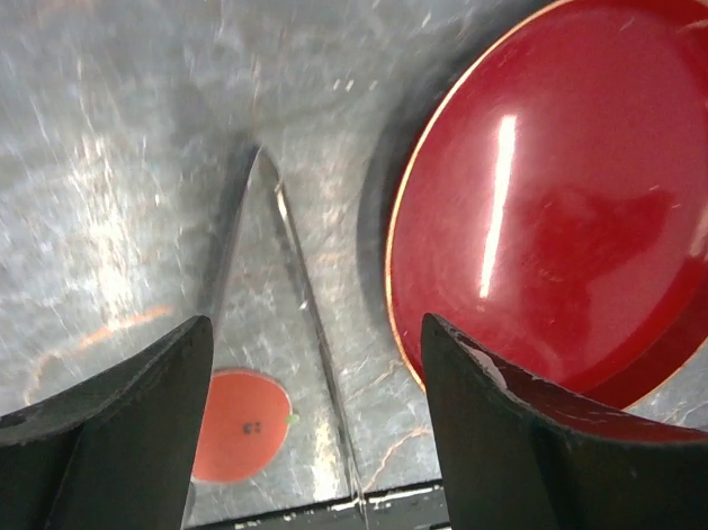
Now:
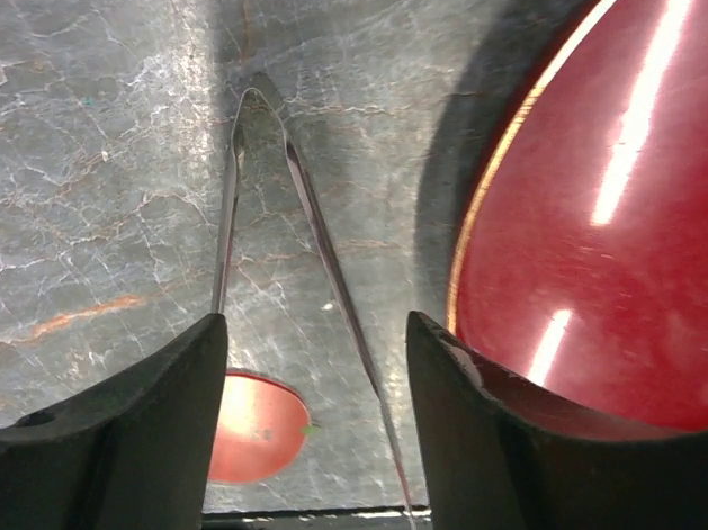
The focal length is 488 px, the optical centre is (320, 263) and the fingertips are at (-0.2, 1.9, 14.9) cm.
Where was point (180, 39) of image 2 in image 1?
[213, 127]
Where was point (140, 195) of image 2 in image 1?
[177, 228]
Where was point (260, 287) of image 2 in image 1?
[256, 294]
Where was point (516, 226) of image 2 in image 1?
[418, 238]
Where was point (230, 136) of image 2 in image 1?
[242, 185]
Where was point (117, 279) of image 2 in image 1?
[154, 294]
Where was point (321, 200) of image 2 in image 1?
[297, 226]
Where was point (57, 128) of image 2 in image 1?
[128, 182]
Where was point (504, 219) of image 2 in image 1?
[411, 234]
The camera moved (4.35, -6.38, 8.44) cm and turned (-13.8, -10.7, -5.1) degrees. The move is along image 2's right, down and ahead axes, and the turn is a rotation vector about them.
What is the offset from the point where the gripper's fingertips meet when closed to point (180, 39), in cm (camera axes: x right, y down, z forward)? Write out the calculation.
In image 1: (213, 127)
Lens distortion: small
Corrected for the turn = (213, 127) rotated by (13.8, 10.7, 5.1) degrees = (319, -13)
Disparity in x = 319 − 180 = 139 px
Pixels from centre = 319 − 320 = -1 px
Depth = (focal length × move right − pixels from centre × move ahead) ÷ disparity = (488 × 4.35 − (-1) × 8.44) ÷ 139 = (2122.8 − (-8.44)) ÷ 139 = 2131.24 ÷ 139 = 15.3 cm
Right of the camera = (x − centre x) × depth ÷ focal length = (180 − 320) × 15.3 ÷ 488 = -4.4 cm
Down from the camera = (y − centre y) × depth ÷ focal length = (39 − 263) × 15.3 ÷ 488 = -7.0 cm
Offset = (right, down, depth) − fingertips = (-4.4, -7.0, 15.3) − (-0.2, 1.9, 14.9) = (-4.2, -8.9, 0.4) cm
Between the fingers? no
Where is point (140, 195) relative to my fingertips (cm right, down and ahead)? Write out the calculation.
In image 1: (177, 228)
Lens distortion: small
Corrected for the turn = (177, 228) rotated by (13.8, 10.7, 5.1) degrees = (277, 100)
Disparity in x = 277 − 140 = 137 px
Pixels from centre = 277 − 320 = -43 px
Depth = (focal length × move right − pixels from centre × move ahead) ÷ disparity = (488 × 4.35 − (-43) × 8.44) ÷ 137 = (2122.8 − (-362.92)) ÷ 137 = 2485.72 ÷ 137 = 18.1 cm
Right of the camera = (x − centre x) × depth ÷ focal length = (140 − 320) × 18.1 ÷ 488 = -6.7 cm
Down from the camera = (y − centre y) × depth ÷ focal length = (195 − 263) × 18.1 ÷ 488 = -2.5 cm
Offset = (right, down, depth) − fingertips = (-6.7, -2.5, 18.1) − (-0.2, 1.9, 14.9) = (-6.5, -4.4, 3.2) cm
Between the fingers? no
